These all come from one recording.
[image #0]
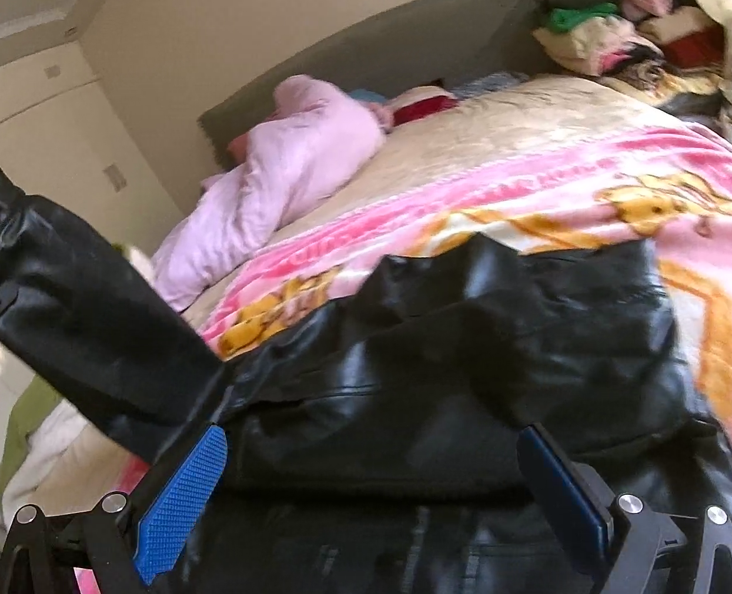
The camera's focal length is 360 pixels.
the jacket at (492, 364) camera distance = 249 millimeters
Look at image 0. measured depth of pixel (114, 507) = 59 millimeters
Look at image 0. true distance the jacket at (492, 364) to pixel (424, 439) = 74 millimeters
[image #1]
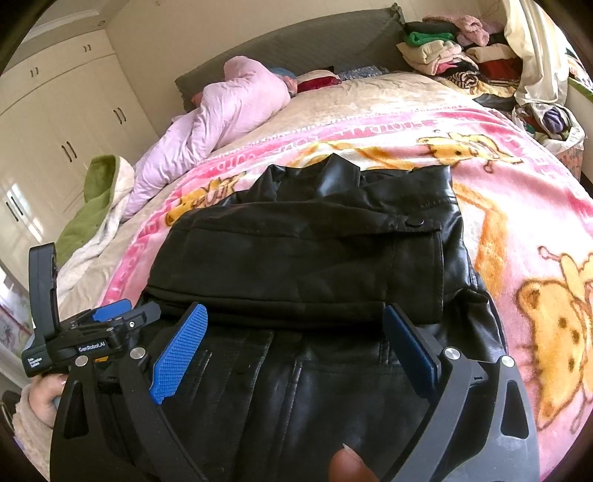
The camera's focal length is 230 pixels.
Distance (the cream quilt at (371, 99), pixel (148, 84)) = 2549 millimeters
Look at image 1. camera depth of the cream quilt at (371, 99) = 752 millimeters
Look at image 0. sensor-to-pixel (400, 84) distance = 1648 millimeters
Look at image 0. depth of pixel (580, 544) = 58 millimeters
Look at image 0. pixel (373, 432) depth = 263 millimeters
